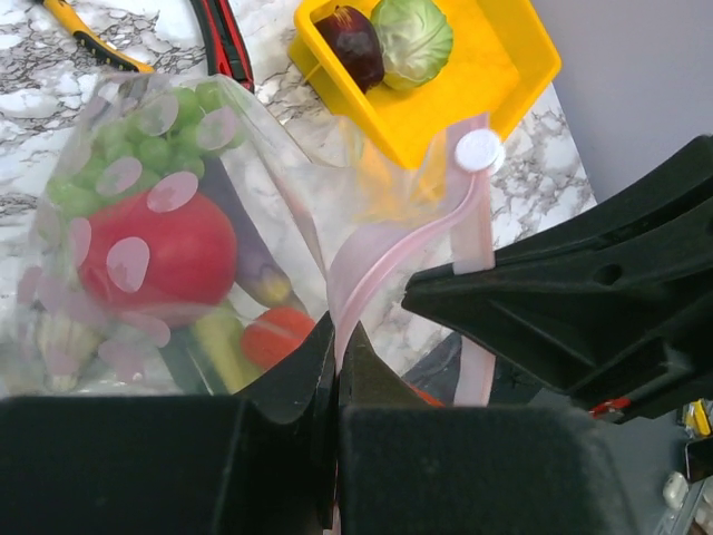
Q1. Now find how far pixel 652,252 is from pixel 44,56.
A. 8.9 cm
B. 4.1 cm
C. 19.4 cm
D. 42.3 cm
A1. D

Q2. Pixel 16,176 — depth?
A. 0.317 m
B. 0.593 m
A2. A

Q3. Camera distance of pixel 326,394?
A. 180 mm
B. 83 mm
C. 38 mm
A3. B

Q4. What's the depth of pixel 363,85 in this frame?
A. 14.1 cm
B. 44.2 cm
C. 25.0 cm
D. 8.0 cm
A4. B

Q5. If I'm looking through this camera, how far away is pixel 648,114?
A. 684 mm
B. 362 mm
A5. A

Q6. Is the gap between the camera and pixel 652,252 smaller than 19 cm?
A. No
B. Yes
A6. B

